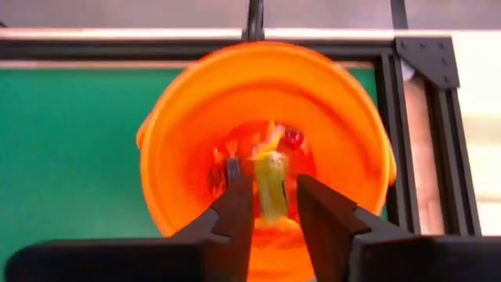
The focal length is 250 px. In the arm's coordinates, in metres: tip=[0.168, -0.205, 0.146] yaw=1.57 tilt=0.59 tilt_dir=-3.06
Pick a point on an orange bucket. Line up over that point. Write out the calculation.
Orange bucket: pixel (261, 81)
Where the gripper would land: (274, 194)
Offset right in the image ~ -0.010 m
Offset up in the image ~ 0.077 m
Image right, in the arm's axes = (cos(yaw), sin(yaw)) = (cos(1.57), sin(1.57)) = (0.001, 1.000)
Image up, in the arm's axes = (-sin(yaw), cos(yaw)) = (-1.000, 0.001)
Move = offset right * image right + offset up * image up = -0.010 * (0.001, 1.000) + 0.077 * (-1.000, 0.001) = (-0.077, -0.010) m
Target = tip + move = (0.168, -0.205) + (-0.077, -0.010) = (0.091, -0.215) m
Length of the move = sqrt((-0.077)**2 + (-0.010)**2) = 0.078 m
Lined up to begin with (within 0.02 m)? 0.078 >= 0.02, so no
